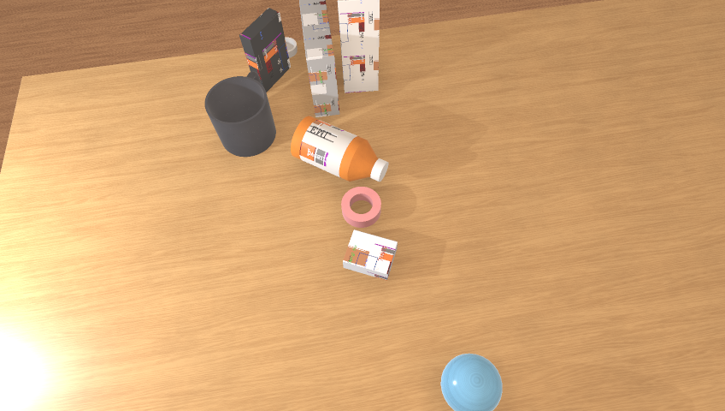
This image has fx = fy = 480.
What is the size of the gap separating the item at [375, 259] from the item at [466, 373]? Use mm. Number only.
127
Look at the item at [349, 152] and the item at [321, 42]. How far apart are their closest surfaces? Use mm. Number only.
32
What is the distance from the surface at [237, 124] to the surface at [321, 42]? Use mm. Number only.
161
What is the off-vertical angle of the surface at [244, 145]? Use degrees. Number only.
1
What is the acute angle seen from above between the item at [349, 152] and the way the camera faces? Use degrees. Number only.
60
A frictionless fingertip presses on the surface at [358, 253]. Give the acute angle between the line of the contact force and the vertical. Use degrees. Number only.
0
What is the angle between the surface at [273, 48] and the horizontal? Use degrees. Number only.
90
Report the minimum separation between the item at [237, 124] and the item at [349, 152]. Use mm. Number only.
49
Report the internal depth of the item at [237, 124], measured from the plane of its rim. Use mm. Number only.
73
